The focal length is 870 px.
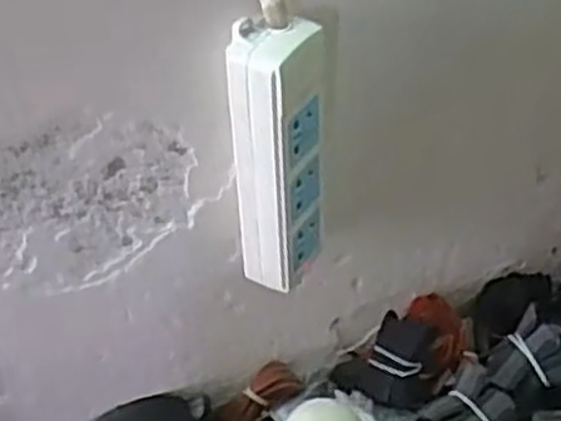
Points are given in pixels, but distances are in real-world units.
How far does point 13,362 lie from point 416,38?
1.073ft

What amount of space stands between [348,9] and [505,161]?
0.206 m

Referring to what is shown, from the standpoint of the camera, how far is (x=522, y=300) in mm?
728

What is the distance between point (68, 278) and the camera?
540 mm

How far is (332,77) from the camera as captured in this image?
52.7cm

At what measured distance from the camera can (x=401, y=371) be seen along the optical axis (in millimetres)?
662

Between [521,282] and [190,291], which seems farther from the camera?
[521,282]

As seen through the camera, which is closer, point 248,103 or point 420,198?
point 248,103

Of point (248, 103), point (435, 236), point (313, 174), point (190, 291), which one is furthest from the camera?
point (435, 236)

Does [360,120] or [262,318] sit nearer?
[360,120]

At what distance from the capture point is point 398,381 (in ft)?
2.169

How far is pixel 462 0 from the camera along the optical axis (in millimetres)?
535

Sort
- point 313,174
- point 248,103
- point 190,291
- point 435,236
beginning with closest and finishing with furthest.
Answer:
point 248,103
point 313,174
point 190,291
point 435,236

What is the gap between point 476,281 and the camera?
0.735 m

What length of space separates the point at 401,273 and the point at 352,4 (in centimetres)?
24.4

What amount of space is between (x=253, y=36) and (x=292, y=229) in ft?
0.409

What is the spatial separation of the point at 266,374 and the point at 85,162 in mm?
253

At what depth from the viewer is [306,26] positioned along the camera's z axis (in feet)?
1.544

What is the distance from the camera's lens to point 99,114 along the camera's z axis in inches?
18.82

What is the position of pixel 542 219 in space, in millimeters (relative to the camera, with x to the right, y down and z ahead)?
(214, 8, 716)

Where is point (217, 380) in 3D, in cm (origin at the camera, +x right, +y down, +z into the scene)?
(-4.8, 12.9, 66.1)

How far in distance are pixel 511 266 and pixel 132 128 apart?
0.383 metres

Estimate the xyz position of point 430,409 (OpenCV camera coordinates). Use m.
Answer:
(0.112, 0.149, 0.653)
